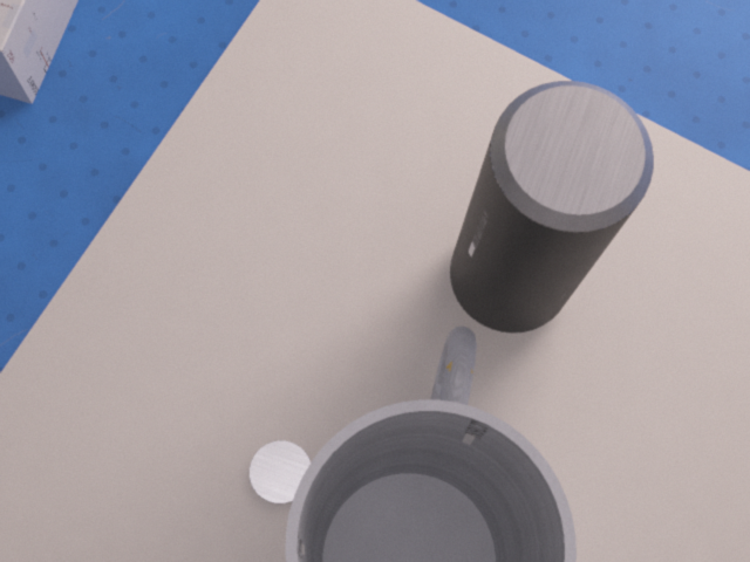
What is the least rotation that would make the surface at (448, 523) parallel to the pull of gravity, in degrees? 90 degrees
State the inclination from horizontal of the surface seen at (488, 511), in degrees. 84 degrees
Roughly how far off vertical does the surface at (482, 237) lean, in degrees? 0 degrees
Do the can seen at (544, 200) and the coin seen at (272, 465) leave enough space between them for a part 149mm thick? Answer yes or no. no
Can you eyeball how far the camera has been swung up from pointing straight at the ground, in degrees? 18 degrees
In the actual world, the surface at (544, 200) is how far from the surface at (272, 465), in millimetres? 172mm
